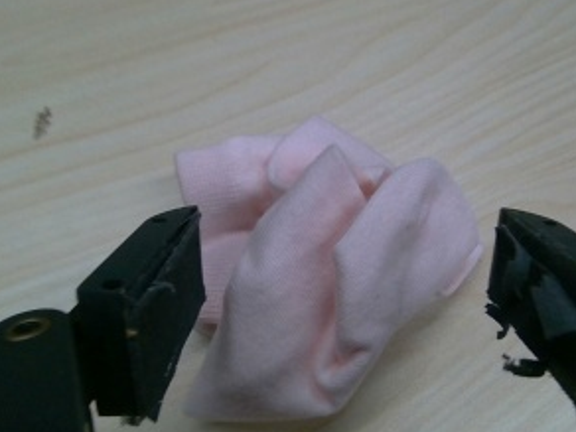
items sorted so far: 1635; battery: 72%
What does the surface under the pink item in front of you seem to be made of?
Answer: It seems to be made of light-coloured wood or a wood-look material.
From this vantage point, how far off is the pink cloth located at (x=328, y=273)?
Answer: 4.6 inches.
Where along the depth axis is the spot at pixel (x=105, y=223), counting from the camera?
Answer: 6.5 inches.
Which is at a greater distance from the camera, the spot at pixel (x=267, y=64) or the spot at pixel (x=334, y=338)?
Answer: The spot at pixel (x=267, y=64).
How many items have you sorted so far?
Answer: 1635 items
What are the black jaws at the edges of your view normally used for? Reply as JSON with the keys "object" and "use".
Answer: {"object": "black gripper jaws", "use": "grasping and holding objects"}
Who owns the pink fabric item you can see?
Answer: I can't tell from the photo who owns it.
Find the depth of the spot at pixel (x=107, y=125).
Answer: 7.3 inches.
